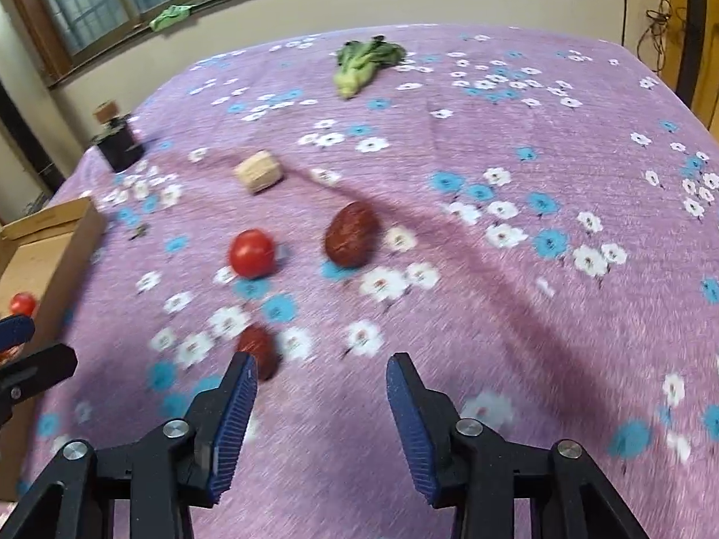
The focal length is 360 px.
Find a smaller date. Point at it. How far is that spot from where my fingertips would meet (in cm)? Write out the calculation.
Where the fingertips would meet: pixel (322, 367), depth ≈ 12.9 cm
Smaller date: pixel (260, 344), depth ≈ 18.0 cm
Ahead = object depth - fingertip depth = 18.0 - 12.9 = 5.1 cm
Right of the fingertips ≈ -3.2 cm
Down from the fingertips ≈ 0.2 cm
Straight-line distance = √(ahead² + right² + down²) = √(5.1² + (-3.2)² + 0.2²) = 6.0 cm
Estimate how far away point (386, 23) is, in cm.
101.4
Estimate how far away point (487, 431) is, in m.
0.07
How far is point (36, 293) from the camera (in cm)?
28.4
